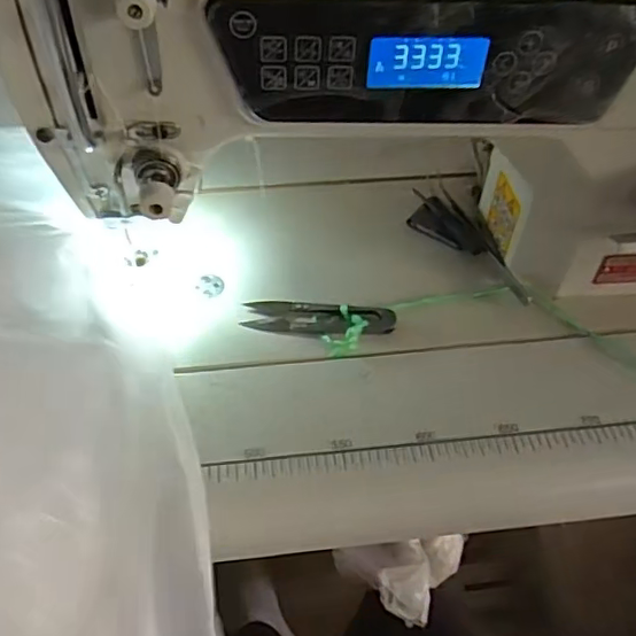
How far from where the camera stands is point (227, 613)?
0.775 metres

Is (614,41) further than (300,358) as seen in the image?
No

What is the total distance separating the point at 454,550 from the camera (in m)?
0.520

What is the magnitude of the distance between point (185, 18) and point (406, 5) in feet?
0.320

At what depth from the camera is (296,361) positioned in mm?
409

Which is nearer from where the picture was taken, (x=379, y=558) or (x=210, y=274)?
(x=210, y=274)

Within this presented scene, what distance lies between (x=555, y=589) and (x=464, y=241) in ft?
2.066

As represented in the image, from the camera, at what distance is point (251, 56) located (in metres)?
0.295

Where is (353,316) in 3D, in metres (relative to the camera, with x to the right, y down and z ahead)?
(0.023, -0.001, 0.423)

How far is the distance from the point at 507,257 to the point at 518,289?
2.4cm

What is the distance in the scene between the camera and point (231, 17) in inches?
11.07

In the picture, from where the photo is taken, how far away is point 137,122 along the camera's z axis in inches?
12.64

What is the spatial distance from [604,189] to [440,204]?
13.5 cm

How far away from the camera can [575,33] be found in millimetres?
301

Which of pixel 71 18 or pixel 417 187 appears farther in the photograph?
pixel 417 187

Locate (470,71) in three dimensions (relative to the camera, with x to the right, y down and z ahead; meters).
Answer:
(0.074, -0.120, 0.314)

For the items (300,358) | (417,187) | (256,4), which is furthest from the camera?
(417,187)

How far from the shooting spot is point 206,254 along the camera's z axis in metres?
0.469

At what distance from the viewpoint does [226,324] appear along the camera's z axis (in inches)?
16.68

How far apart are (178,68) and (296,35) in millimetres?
58

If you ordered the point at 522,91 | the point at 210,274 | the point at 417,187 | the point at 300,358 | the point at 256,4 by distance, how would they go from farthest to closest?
1. the point at 417,187
2. the point at 210,274
3. the point at 300,358
4. the point at 522,91
5. the point at 256,4

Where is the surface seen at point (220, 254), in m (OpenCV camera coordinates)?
(-0.071, -0.047, 0.471)

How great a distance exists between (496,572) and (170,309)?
27.75 inches
